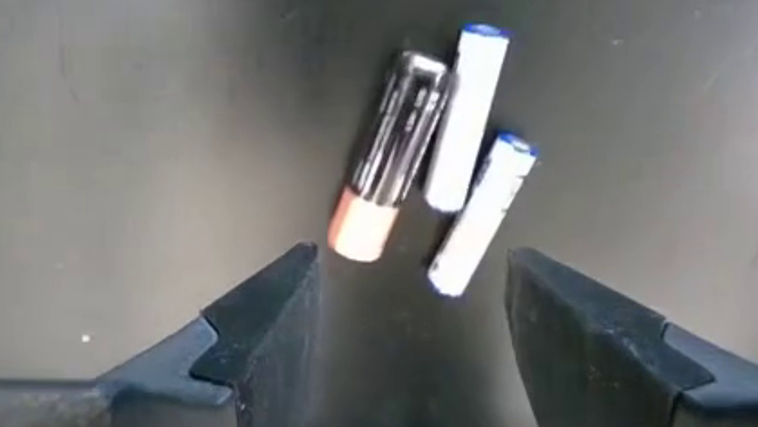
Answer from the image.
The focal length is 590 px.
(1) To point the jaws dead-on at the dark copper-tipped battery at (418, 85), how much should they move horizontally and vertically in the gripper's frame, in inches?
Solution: Shift 0.1 in to the right and 1.2 in up.
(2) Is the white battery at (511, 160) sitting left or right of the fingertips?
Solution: Easy: right.
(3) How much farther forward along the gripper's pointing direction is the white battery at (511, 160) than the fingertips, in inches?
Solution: The white battery at (511, 160) is 1.2 in ahead.
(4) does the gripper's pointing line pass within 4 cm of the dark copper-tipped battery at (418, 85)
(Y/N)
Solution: Y
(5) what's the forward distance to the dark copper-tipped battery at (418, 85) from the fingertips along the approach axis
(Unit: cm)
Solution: Roughly 3.1 cm.
